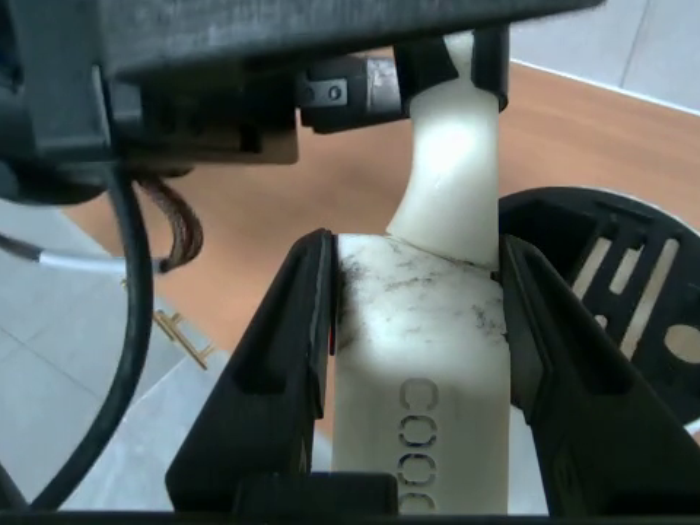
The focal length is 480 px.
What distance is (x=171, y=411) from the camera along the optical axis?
1.307 m

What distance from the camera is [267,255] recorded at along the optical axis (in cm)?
56.8

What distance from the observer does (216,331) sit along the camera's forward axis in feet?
1.652

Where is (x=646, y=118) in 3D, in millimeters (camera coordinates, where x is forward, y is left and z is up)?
(593, -389, 188)

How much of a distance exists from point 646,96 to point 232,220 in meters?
0.572

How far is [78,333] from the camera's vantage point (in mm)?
1064

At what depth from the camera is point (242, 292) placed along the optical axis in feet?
1.758

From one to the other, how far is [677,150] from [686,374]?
478 mm

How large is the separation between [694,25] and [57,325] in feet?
3.928

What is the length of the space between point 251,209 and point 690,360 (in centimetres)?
52.2

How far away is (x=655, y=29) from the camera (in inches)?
21.51

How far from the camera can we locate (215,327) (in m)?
0.510

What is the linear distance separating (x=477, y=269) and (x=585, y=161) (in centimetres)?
54.4

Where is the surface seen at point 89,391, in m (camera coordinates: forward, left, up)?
(1.149, 0.609, -0.304)

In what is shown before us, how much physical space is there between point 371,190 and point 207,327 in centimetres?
26.3

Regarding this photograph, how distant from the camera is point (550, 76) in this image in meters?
0.668

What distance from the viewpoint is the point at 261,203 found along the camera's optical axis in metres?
0.634

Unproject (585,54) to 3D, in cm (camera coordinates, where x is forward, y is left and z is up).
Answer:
(62.3, -32.2, 28.4)
